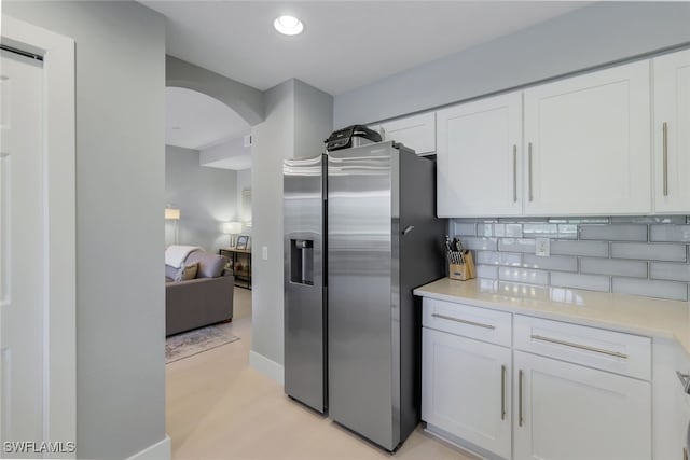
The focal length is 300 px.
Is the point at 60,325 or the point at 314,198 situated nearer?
the point at 60,325

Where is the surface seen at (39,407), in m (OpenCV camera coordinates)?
(-1.35, 0.78, 1.33)

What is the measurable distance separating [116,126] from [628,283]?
2869 mm

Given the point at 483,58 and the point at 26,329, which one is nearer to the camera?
the point at 26,329

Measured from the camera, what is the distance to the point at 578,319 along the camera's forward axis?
1.35 meters

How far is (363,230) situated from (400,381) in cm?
92

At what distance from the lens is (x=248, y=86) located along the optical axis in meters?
2.55

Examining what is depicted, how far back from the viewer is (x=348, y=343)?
1917 mm

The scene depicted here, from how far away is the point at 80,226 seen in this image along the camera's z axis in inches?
54.6

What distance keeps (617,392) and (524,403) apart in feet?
1.28

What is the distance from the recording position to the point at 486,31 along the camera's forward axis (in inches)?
72.3

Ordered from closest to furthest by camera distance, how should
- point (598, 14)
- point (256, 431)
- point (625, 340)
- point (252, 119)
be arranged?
1. point (625, 340)
2. point (598, 14)
3. point (256, 431)
4. point (252, 119)

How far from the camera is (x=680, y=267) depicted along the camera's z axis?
61.8 inches

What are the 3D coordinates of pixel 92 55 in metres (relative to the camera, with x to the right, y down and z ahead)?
(-1.19, -0.82, 1.42)

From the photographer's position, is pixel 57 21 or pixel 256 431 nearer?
pixel 57 21

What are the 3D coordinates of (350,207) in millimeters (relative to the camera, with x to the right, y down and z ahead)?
(37, -142, 1893)

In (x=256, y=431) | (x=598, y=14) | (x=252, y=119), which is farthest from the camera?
(x=252, y=119)

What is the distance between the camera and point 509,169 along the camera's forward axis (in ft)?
5.98

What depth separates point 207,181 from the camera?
21.1ft

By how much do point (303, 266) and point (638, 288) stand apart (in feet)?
6.66

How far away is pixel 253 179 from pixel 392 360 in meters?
1.92

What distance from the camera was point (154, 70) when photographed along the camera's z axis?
163cm

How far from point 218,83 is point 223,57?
0.28 m
